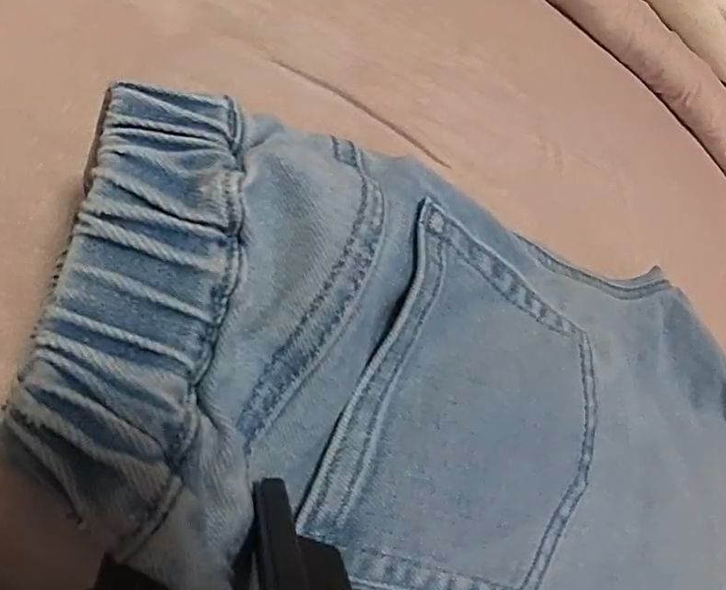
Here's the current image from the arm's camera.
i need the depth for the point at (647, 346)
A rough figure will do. Close to 10 in.
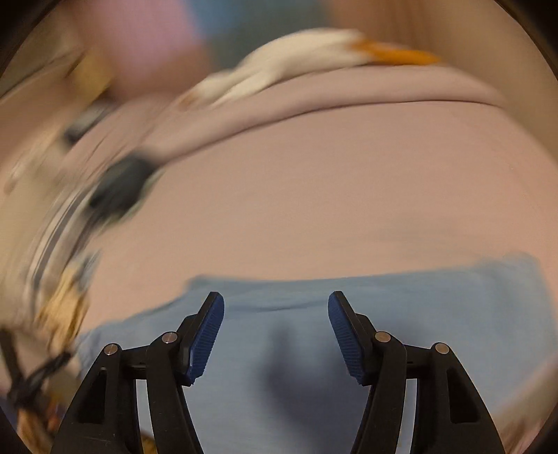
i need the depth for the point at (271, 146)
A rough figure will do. Close to 18 in.
